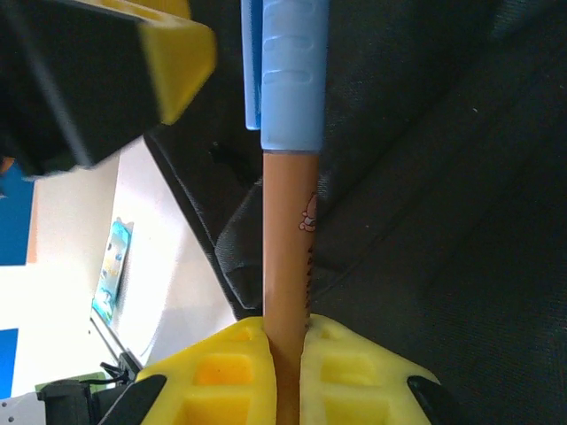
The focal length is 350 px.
For this photo, is the backpack seen at column 443, row 220 or the pen seen at column 285, row 248 closer to the camera? Tell me briefly.
Looks like the pen.
How far is the spot at pixel column 81, row 42 away from the spot at pixel column 509, row 266? Answer in cm. Answer in a sentence.
It comes to 16.6 centimeters.
Let me know the depth of the spot at pixel column 454, row 305. Answer in cm. Tell me briefly.
About 14.4 centimeters.
So how far away from us is the spot at pixel column 509, row 332 in this picture? Answer in cm. Tell me briefly.
12.9 centimeters, roughly.
